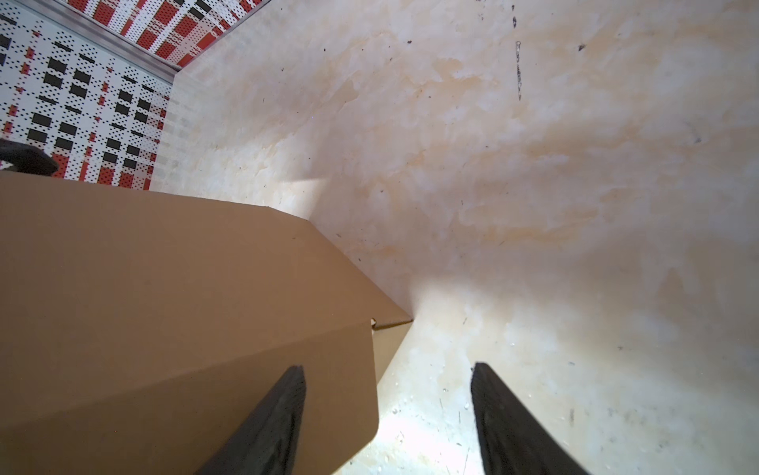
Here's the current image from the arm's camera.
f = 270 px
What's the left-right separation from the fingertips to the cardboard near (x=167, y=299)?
left 3.3 inches

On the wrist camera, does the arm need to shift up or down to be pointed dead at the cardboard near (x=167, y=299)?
up

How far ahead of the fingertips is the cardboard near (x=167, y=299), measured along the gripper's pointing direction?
0.8 inches

